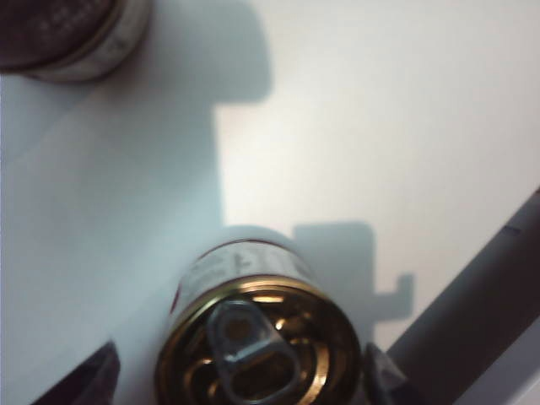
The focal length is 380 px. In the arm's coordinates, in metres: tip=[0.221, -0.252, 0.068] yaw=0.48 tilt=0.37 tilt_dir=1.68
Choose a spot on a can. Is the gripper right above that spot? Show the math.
Can: pixel (257, 337)
Where the gripper would land: (239, 356)
Gap right in the image ≈ 0.004 m
Gap up in the image ≈ 0.005 m
Image right, in the arm's axes = (cos(yaw), sin(yaw)) = (cos(0.48), sin(0.48)) = (0.887, 0.462)
Image up, in the arm's axes = (-sin(yaw), cos(yaw)) = (-0.462, 0.887)
Move = gap right · image right + gap up · image up = 0.004 · (0.887, 0.462) + 0.005 · (-0.462, 0.887) = (0.001, 0.006) m
New position = tip + move = (0.221, -0.252) + (0.001, 0.006) = (0.222, -0.246) m
Length of the move = √(0.001² + 0.006²) = 0.006 m
Lined up (within 0.02 m)? 0.006 < 0.02, so yes
